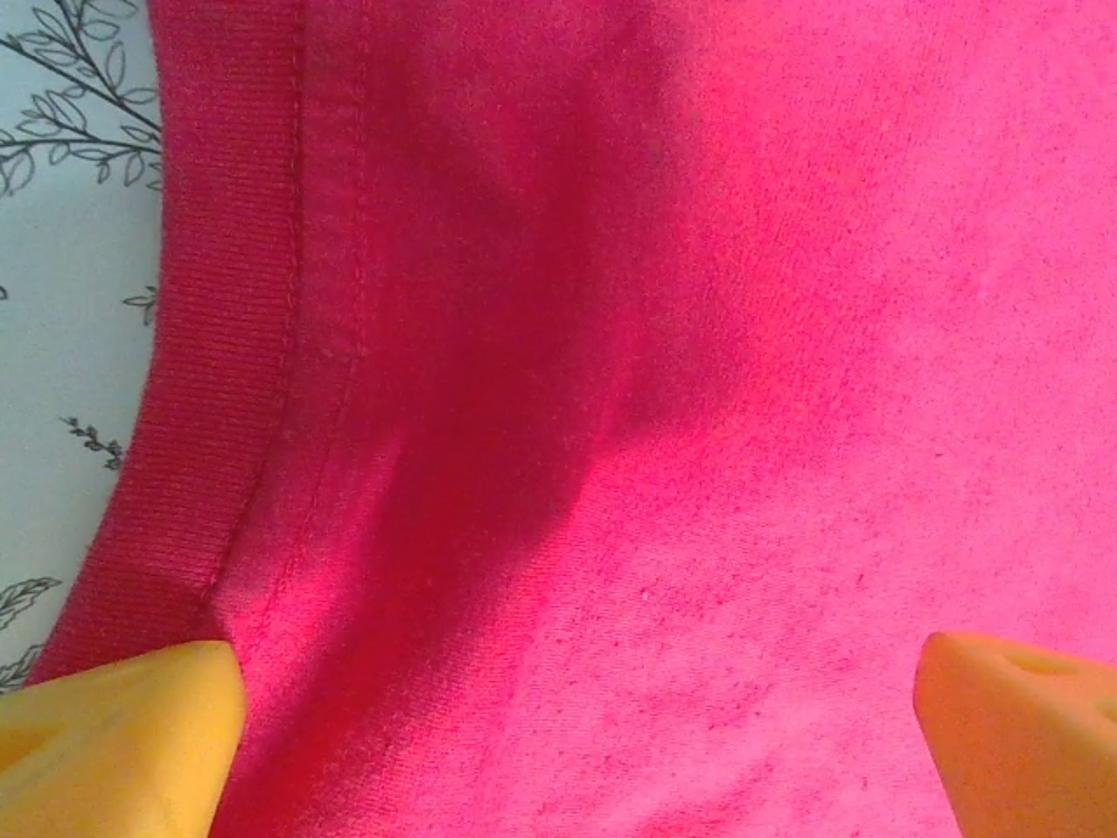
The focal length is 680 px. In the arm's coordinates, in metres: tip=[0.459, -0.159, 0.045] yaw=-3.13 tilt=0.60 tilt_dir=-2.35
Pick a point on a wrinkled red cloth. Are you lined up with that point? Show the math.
Wrinkled red cloth: at (637, 358)
Going straight down, the gripper lands at: (523, 624)
Gap right in the image ≈ 0.024 m
Gap up in the image ≈ 0.044 m
Image right, in the arm's axes = (cos(yaw), sin(yaw)) = (cos(-3.13), sin(-3.13)) = (-1.000, -0.012)
Image up, in the arm's axes = (-sin(yaw), cos(yaw)) = (0.012, -1.000)
Move = gap right · image right + gap up · image up = 0.024 · (-1.000, -0.012) + 0.044 · (0.012, -1.000) = (-0.023, -0.044) m
New position = tip + move = (0.459, -0.159) + (-0.023, -0.044) = (0.436, -0.203) m
Distance to move = √((-0.023)² + (-0.044)²) = 0.050 m
Lined up (within 0.02 m)? 0.050 ≥ 0.02, so no
